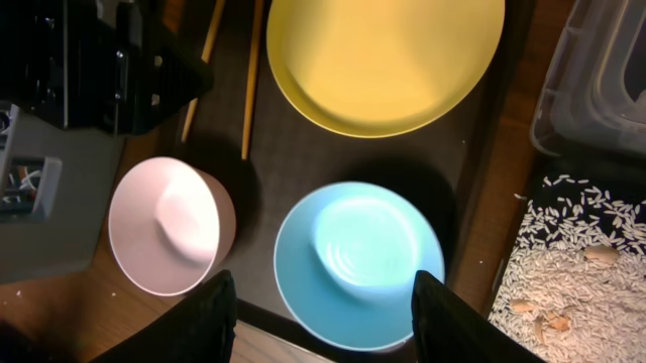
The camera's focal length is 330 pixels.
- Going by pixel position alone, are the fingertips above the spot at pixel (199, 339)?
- Yes.
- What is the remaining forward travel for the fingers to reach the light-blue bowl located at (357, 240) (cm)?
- It's 15.3 cm.
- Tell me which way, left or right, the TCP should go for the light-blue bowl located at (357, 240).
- From what I can see, right.
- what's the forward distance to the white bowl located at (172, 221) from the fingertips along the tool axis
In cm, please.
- 21.0 cm more.
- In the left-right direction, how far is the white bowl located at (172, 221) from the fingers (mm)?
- About 151 mm left, I think.
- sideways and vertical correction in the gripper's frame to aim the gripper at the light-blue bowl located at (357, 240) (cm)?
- The gripper should go 3.0 cm right and 8.6 cm down.
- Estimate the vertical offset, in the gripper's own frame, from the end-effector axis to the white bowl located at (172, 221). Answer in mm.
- The up/down move of the end effector in its own frame that lines it up with the white bowl located at (172, 221) is 104 mm down.
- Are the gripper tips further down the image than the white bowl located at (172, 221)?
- Yes.
